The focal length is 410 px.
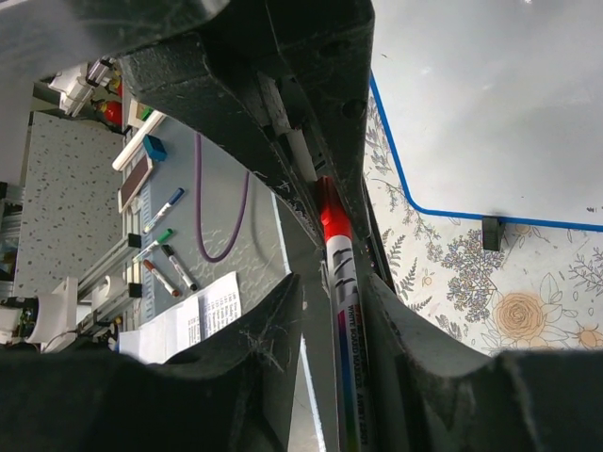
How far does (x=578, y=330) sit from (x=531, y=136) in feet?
0.52

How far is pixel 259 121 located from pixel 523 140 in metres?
0.23

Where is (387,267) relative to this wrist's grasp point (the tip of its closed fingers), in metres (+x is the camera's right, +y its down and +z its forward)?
(0.082, 0.025, 0.286)

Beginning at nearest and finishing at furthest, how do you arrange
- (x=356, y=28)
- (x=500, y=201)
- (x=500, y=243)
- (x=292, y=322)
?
(x=356, y=28)
(x=292, y=322)
(x=500, y=201)
(x=500, y=243)

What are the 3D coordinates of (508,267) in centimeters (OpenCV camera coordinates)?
(18.3, 3.7, 34.6)

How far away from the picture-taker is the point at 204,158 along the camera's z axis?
29.16 inches

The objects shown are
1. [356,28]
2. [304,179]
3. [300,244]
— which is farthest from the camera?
[300,244]

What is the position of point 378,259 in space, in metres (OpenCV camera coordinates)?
(0.085, 0.037, 0.445)

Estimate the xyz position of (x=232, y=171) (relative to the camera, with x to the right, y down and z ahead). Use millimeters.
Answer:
(-111, -88, 671)

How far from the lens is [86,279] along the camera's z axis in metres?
0.95

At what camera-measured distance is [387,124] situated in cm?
35.3

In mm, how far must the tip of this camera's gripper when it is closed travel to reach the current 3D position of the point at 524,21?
208

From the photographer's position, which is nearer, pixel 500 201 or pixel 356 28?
pixel 356 28

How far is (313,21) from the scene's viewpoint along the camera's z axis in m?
0.09

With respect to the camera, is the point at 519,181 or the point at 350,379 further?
the point at 519,181

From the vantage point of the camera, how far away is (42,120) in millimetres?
2371

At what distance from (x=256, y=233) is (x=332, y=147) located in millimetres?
462

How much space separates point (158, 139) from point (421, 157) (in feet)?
2.23

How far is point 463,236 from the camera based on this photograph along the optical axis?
0.38 m

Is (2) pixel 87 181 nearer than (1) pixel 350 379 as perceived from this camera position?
No

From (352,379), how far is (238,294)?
1.595 feet

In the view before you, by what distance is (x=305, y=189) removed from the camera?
16.4 cm

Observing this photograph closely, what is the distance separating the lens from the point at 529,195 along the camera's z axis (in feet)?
1.00

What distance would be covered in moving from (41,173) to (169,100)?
2489 mm

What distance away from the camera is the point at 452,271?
15.04 inches

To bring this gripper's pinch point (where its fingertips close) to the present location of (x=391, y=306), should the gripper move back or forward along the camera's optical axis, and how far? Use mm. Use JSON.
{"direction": "back", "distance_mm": 45}

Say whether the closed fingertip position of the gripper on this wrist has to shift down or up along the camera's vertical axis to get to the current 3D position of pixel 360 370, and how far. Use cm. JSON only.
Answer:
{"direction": "down", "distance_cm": 2.3}
